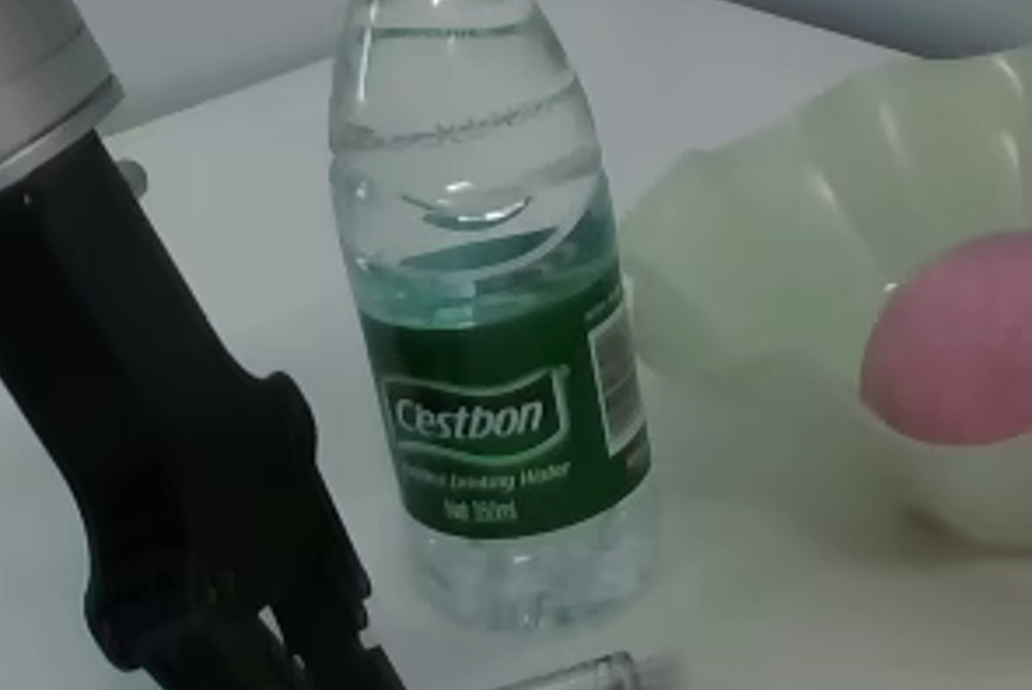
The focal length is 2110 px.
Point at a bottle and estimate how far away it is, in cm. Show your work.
Position in the image: (470, 173)
Edge pixels: (344, 254), (610, 194)
Span in pixels = sqrt((610 - 344)^2 + (254 - 194)^2) = 273 px
Physical span ≈ 5.9 cm
Distance from the camera = focal length * physical span / span in pixels = 2110 * 5.9 / 273 = 45.6 cm
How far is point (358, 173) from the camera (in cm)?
45.2
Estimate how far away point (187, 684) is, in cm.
40.1
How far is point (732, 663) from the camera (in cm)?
46.6
